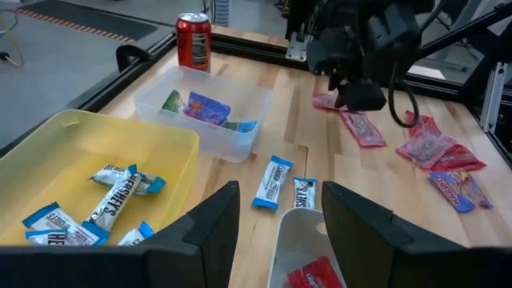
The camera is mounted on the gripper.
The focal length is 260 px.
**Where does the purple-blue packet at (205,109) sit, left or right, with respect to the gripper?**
Left

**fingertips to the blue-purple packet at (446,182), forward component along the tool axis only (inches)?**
10.1in

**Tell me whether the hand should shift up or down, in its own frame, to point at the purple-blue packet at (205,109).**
Down

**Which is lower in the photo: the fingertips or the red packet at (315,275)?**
The red packet at (315,275)

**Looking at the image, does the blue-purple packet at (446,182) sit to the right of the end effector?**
Yes

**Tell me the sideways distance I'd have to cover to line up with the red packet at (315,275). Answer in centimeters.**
Right by 4.9cm

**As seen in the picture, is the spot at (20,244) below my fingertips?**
Yes

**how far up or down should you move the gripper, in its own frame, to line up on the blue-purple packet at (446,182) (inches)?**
Down by 5.2in

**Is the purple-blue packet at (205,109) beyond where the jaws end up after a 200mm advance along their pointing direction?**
Yes

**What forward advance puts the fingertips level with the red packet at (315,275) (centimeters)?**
11.1cm

